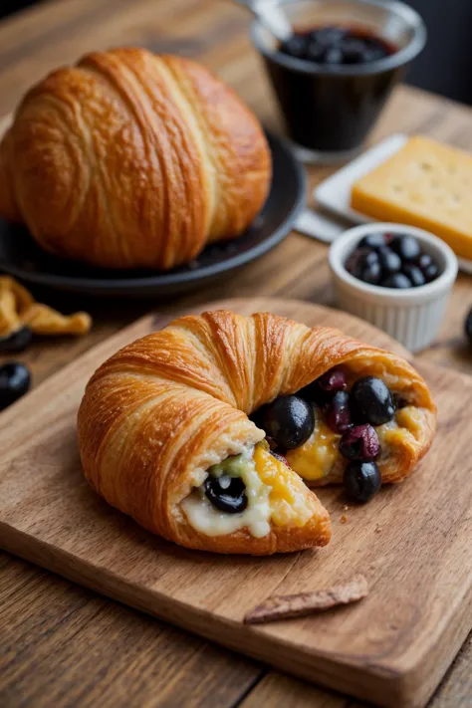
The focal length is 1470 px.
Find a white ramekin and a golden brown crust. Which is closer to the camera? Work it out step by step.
White ramekin: pixel (390, 302), depth ≈ 64.2 cm
Golden brown crust: pixel (210, 409), depth ≈ 53.1 cm
Depths: 53.1 < 64.2
Answer: golden brown crust
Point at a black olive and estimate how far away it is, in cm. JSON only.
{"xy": [288, 421], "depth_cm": 54.4}
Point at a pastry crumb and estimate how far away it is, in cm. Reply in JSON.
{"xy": [308, 601], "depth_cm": 50.2}
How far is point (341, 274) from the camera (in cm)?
65.2
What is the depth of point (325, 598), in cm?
50.4
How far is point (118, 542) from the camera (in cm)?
53.5
